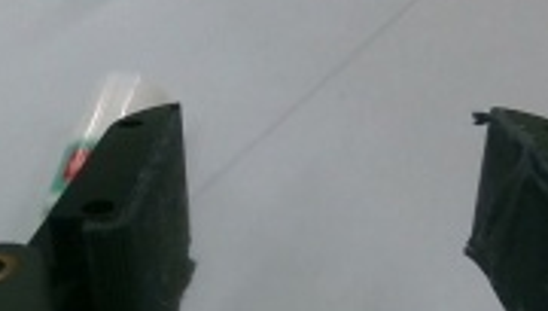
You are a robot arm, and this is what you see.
Operator: How much distance separates the camera from the surface at [38, 117], in m? Just the number.
Robot: 0.216
Operator: Is the surface at [168, 1] farther from the camera than the surface at [397, 138]?
Robot: yes
Operator: the depth at the surface at [418, 117], in m? Just the number.
Robot: 0.217
Operator: Need depth of the surface at [363, 199] from the camera. (Unit: m) Just the number.
Robot: 0.198
Operator: How much more distant from the viewpoint is the surface at [412, 44] than the surface at [351, 187], in m? Just the number.
Robot: 0.038
Operator: What distance is there between the surface at [168, 1] and the surface at [412, 44], in m? Just the number.
Robot: 0.090
Operator: Estimate the true distance between the surface at [397, 138] and the surface at [38, 117]. (Unit: m) Just the number.
Robot: 0.115
